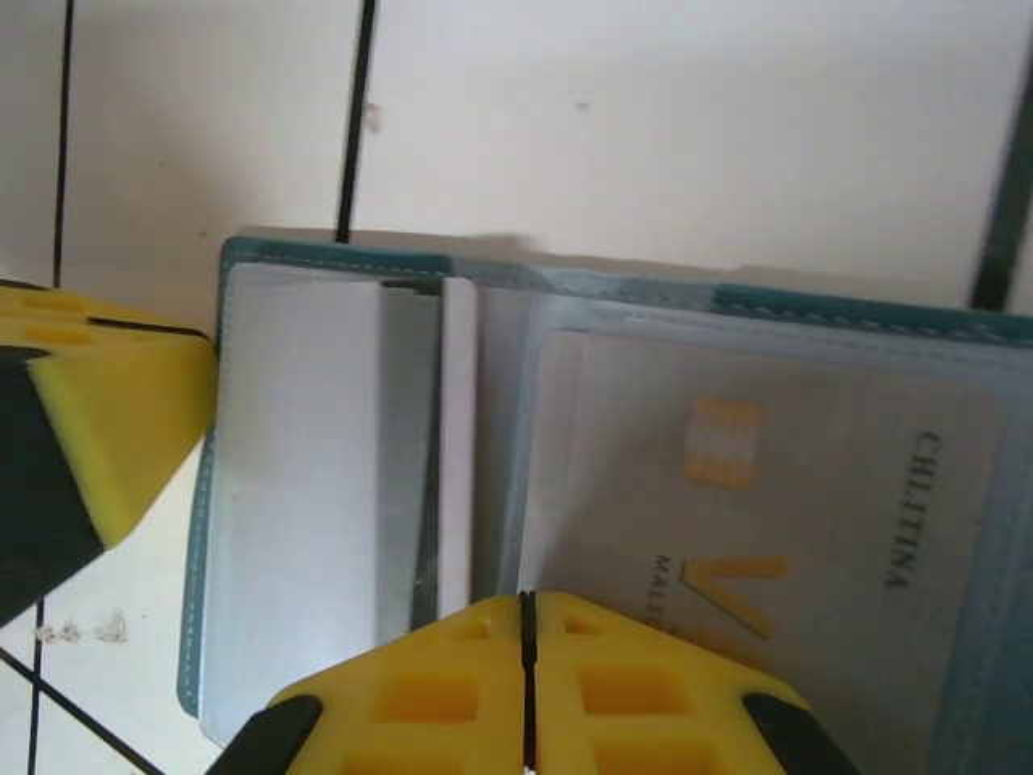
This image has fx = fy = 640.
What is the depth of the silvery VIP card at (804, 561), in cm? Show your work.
Physical size ≈ 5.4 cm
Edges: (526, 523), (964, 584)
Size in the image = √((964 - 526)² + (584 - 523)²) = 442 px
Depth = focal length · physical size / size in the image = 640 · 5.4 / 442 = 7.8 cm
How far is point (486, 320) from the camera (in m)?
0.099
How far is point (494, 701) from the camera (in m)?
0.063
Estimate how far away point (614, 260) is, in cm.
9.4
